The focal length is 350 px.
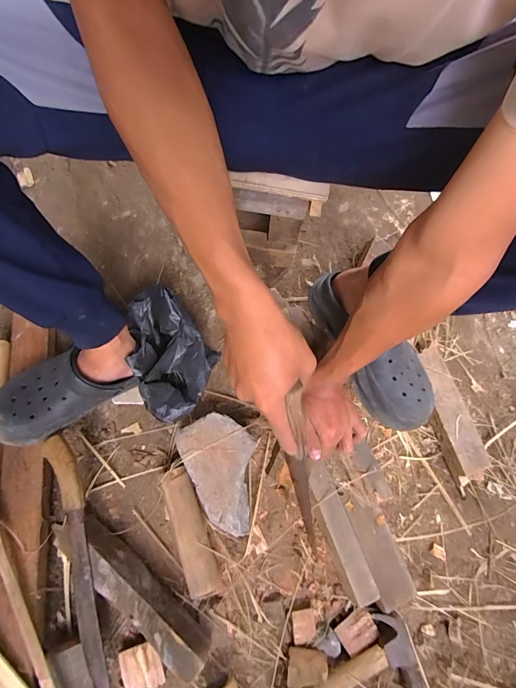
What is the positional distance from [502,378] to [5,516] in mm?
923

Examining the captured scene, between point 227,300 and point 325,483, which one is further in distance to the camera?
point 325,483

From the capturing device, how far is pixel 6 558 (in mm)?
494

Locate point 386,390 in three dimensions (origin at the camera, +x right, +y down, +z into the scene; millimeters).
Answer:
(188, 68, 510)

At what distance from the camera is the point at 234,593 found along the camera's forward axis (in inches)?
21.72

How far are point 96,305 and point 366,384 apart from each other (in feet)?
1.353

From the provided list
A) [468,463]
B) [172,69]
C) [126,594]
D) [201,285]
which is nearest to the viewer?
[172,69]

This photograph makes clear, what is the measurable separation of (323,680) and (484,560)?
12.52 inches

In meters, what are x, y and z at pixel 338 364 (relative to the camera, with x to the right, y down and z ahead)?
(0.102, 0.026, 0.440)

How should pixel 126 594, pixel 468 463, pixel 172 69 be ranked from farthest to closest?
pixel 468 463 > pixel 126 594 > pixel 172 69

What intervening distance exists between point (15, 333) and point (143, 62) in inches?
21.69

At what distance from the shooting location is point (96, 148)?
1.189 ft

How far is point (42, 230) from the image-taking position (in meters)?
0.428

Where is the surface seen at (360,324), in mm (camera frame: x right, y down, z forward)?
(114, -22, 389)

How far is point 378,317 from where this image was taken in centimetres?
36.1

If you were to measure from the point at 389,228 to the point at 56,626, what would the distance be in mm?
958

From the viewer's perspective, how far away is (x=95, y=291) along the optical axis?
0.496m

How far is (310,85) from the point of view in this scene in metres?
0.316

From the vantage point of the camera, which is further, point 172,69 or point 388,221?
point 388,221

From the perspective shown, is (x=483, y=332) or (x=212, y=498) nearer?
(x=212, y=498)

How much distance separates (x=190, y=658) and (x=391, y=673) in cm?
31.8

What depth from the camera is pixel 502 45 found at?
23.0cm

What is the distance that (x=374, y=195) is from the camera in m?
0.816
